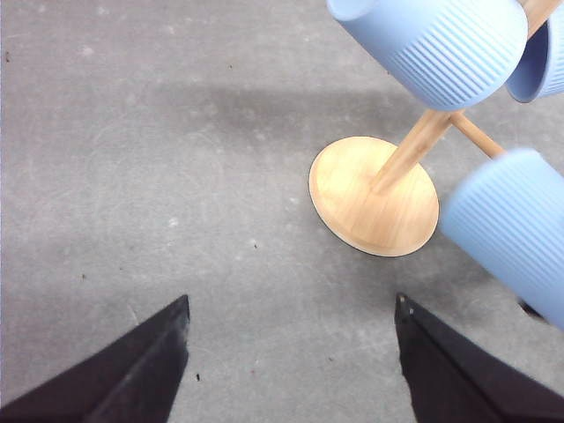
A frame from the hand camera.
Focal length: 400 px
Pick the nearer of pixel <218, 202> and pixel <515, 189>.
pixel <515, 189>

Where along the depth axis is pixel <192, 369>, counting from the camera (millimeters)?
318 millimeters

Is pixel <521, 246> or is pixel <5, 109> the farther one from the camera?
pixel <5, 109>

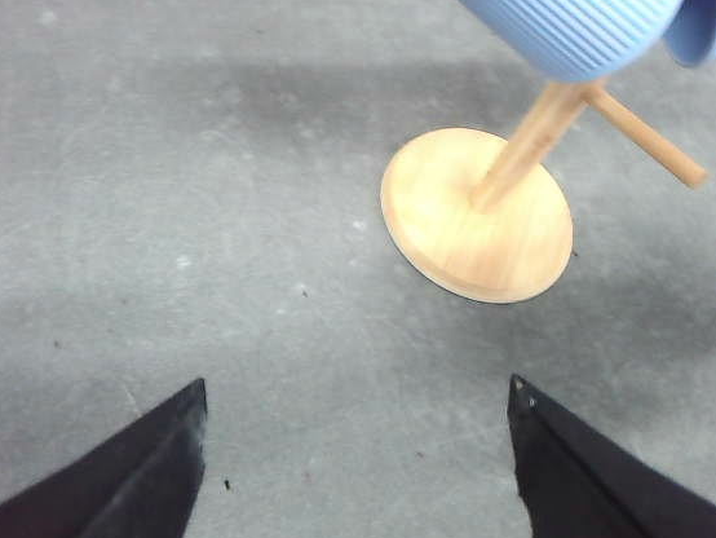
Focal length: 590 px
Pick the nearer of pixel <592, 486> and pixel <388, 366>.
pixel <592, 486>

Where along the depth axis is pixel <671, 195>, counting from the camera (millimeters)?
517 millimeters

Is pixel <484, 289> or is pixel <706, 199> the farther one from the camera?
pixel <706, 199>

